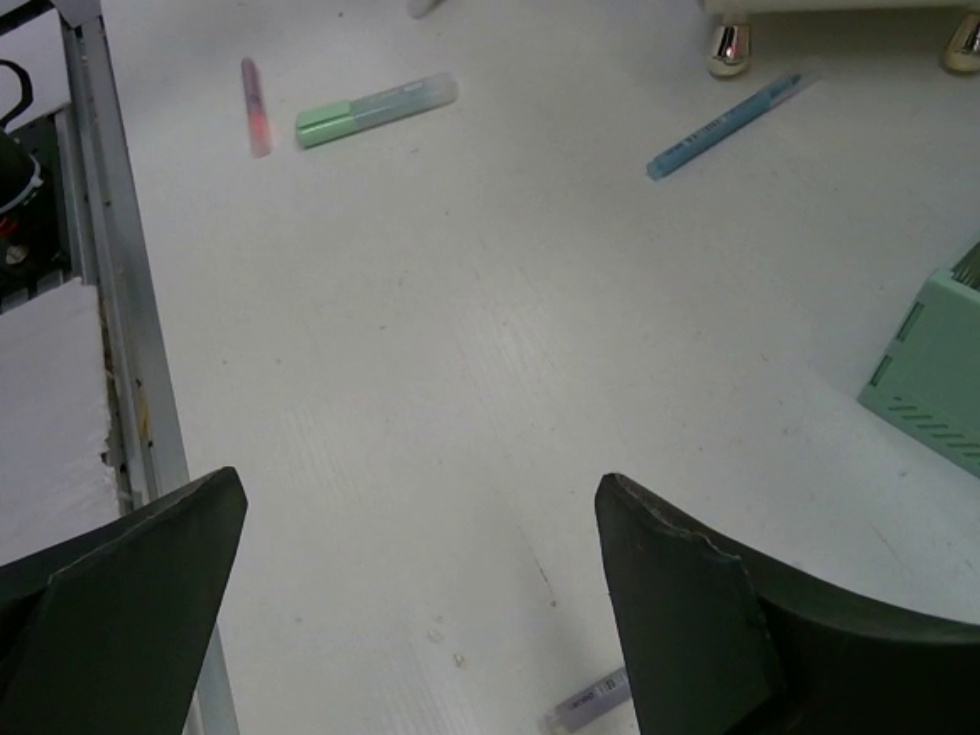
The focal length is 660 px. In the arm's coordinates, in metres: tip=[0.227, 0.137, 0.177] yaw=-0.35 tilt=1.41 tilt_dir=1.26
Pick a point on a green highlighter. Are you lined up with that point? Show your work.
Green highlighter: pixel (320, 125)
Spot straight below the gripper: (516, 637)
Gap right in the picture ≈ -0.124 m
Gap up in the picture ≈ 0.351 m
Picture right, in the arm's axes = (cos(yaw), sin(yaw)) = (cos(-0.35), sin(-0.35)) = (0.939, -0.343)
Picture up, in the arm's axes = (-sin(yaw), cos(yaw)) = (0.343, 0.939)
Move = gap right · picture right + gap up · picture up = -0.124 · (0.939, -0.343) + 0.351 · (0.343, 0.939) = (0.004, 0.372) m
New position = tip + move = (0.227, 0.137) + (0.004, 0.372) = (0.231, 0.509) m
Length of the move = √(0.004² + 0.372²) = 0.372 m
Lined up (within 0.02 m)? 0.372 ≥ 0.02, so no
